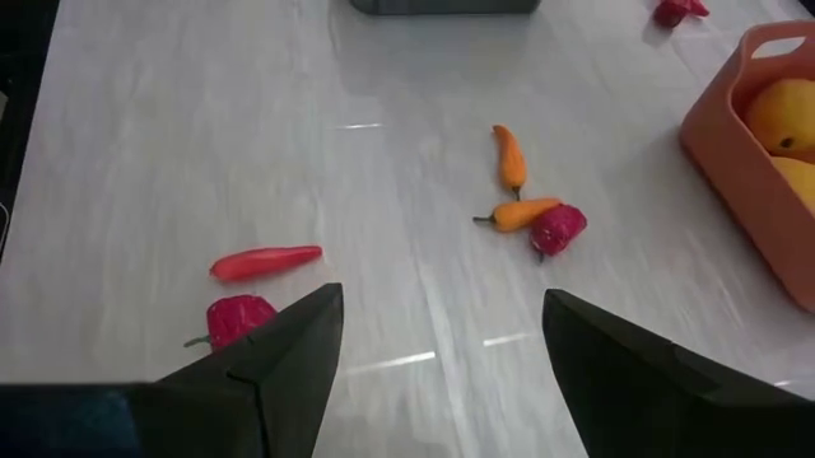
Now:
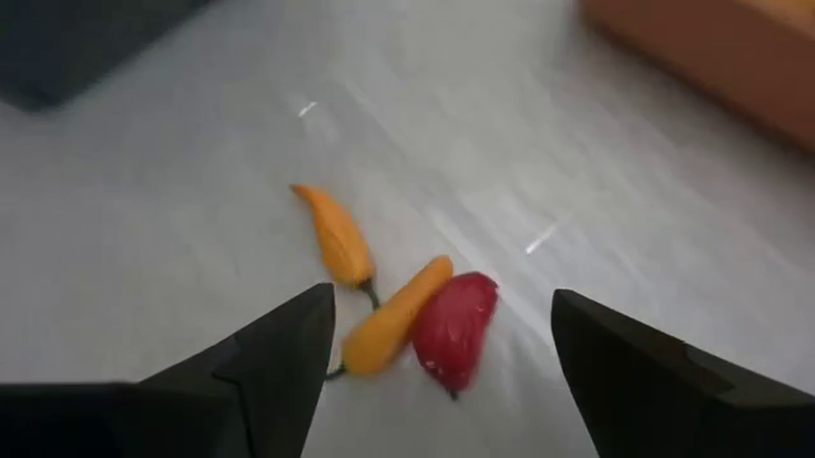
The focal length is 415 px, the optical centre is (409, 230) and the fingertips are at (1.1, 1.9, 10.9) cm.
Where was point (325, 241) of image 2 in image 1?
[507, 157]
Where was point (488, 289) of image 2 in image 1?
[580, 219]
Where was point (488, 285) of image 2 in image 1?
[581, 217]
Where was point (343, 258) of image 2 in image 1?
[514, 169]
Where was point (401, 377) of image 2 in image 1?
[517, 241]
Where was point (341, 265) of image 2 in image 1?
[513, 172]
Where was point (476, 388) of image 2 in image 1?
[554, 264]
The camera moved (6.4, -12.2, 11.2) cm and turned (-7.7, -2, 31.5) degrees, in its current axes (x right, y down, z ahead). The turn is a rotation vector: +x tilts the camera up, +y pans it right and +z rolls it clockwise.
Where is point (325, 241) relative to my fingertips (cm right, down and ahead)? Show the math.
Same point in image 1: (507, 157)
Lens distortion: small
With the camera's turn undone = (507, 157) rotated by (7.7, 2, -31.5) degrees = (455, 53)
Disparity in y = 53 − 241 = -188 px
Pixels from centre = 53 − 230 = -177 px
Depth = (focal length × move down − pixels from centre × move ahead) ÷ disparity = (415 × (-12.2) − (-177) × 11.2) ÷ (-188) = (-5063 − (-1982.4)) ÷ (-188) = -3080.6 ÷ (-188) = 16.4 cm
Right of the camera = (x − centre x) × depth ÷ focal length = (325 − 409) × 16.4 ÷ 415 = -3.3 cm
Down from the camera = (y − centre y) × depth ÷ focal length = (241 − 230) × 16.4 ÷ 415 = 0.4 cm
Offset = (right, down, depth) − fingertips = (-3.3, 0.4, 16.4) − (1.1, 1.9, 10.9) = (-4.4, -1.5, 5.5) cm
Between the fingers? no
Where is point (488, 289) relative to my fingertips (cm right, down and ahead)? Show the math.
Same point in image 1: (580, 219)
Lens distortion: small
With the camera's turn undone = (580, 219) rotated by (7.7, 2, -31.5) degrees = (554, 69)
Disparity in y = 69 − 289 = -220 px
Pixels from centre = 69 − 230 = -161 px
Depth = (focal length × move down − pixels from centre × move ahead) ÷ disparity = (415 × (-12.2) − (-161) × 11.2) ÷ (-220) = (-5063 − (-1803.2)) ÷ (-220) = -3259.8 ÷ (-220) = 14.8 cm
Right of the camera = (x − centre x) × depth ÷ focal length = (488 − 409) × 14.8 ÷ 415 = 2.8 cm
Down from the camera = (y − centre y) × depth ÷ focal length = (289 − 230) × 14.8 ÷ 415 = 2.1 cm
Offset = (right, down, depth) − fingertips = (2.8, 2.1, 14.8) − (1.1, 1.9, 10.9) = (1.7, 0.2, 3.9) cm
Between the fingers? no
